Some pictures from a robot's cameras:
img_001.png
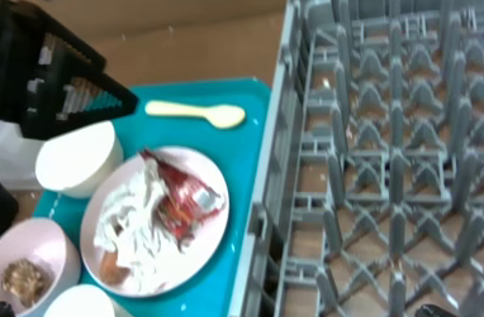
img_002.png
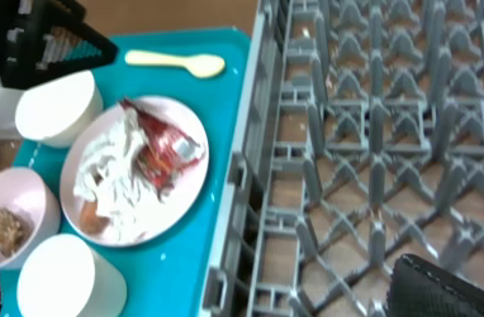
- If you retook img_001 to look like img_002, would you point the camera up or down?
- Down
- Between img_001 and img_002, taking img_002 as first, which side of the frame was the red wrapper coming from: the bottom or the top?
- The top
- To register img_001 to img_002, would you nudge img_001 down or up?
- Up
